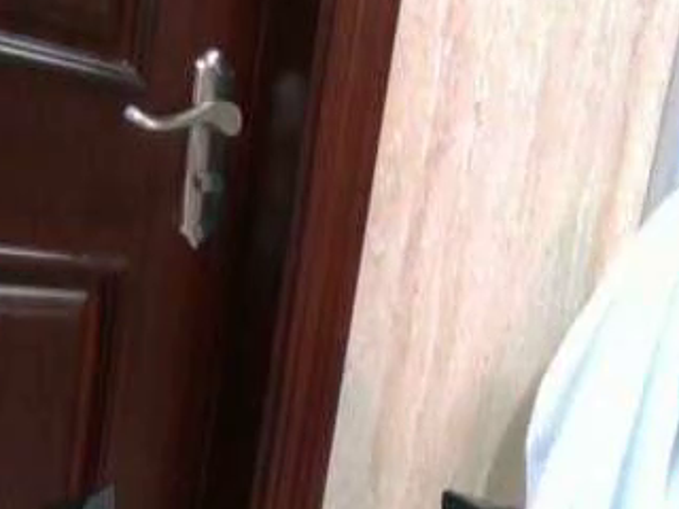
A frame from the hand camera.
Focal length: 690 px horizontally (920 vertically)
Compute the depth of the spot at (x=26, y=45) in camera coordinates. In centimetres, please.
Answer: The spot at (x=26, y=45) sits about 57.2 cm away.
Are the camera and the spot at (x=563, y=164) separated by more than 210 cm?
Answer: no
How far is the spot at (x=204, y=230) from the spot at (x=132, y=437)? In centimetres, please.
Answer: Around 17.9 cm, point to point.
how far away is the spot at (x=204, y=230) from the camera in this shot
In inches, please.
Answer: 27.6 in from the camera.
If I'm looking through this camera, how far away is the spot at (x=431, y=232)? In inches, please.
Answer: Roughly 30.0 in from the viewpoint.
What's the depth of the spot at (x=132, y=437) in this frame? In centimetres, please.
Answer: I'd estimate 69.4 cm.
